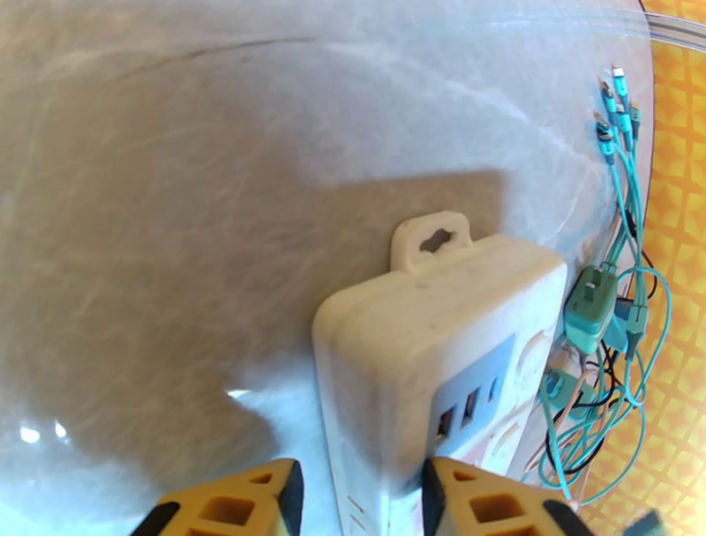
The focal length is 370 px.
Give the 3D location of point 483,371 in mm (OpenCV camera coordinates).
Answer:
(32, 22, 88)

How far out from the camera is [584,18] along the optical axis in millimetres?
129

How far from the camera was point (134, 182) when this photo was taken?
0.176 ft

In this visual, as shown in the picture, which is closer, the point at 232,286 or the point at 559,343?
the point at 232,286

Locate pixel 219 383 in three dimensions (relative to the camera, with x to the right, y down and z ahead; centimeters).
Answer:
(-3.1, 2.2, 7.8)

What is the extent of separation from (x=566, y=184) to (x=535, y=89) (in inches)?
2.24

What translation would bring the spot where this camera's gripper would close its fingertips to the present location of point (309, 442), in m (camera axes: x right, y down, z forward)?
(-0.016, -0.002, 0.012)

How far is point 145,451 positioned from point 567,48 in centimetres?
22.0

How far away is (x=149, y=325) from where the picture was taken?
0.06 metres

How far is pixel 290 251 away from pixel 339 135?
0.03 metres

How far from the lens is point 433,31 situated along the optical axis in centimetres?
7.9

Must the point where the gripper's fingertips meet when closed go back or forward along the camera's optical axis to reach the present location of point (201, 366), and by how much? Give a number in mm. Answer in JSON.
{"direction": "back", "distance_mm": 17}

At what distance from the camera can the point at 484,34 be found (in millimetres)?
90

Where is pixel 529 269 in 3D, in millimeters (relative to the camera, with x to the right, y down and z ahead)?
(48, -4, 94)

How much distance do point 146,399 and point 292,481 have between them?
3.9 cm

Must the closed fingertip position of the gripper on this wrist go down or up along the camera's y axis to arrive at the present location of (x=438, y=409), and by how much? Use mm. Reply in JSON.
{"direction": "up", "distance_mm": 20}

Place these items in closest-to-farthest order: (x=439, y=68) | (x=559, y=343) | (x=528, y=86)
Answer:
(x=439, y=68) < (x=528, y=86) < (x=559, y=343)

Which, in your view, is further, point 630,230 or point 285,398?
point 630,230

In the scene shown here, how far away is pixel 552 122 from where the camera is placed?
129 mm

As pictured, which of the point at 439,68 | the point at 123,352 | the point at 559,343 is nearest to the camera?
the point at 123,352

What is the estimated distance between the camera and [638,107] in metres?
0.23

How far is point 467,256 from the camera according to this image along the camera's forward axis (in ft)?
0.33

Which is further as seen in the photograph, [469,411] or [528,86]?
[528,86]

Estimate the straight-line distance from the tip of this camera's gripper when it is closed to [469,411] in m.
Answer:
0.03

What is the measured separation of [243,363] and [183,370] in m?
0.01

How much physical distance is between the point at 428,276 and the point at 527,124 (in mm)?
78

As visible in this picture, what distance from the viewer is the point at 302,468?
4.13 inches
